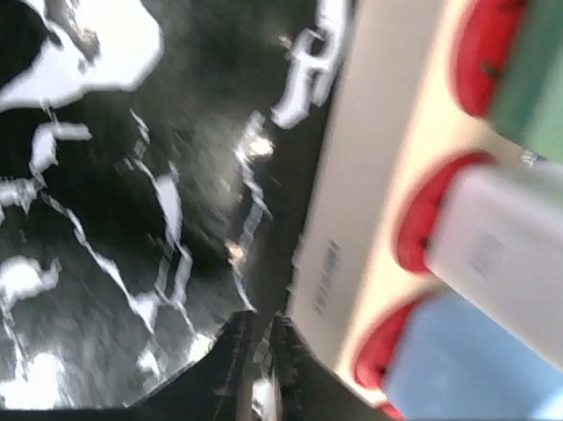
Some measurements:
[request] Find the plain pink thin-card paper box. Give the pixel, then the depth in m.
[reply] I can't find the plain pink thin-card paper box in this picture.
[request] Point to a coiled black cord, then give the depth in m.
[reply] I can't find the coiled black cord in this picture.
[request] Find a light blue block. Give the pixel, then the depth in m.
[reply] <472, 368>, 0.132 meters
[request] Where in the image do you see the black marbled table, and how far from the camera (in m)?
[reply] <37, 198>, 0.114 meters
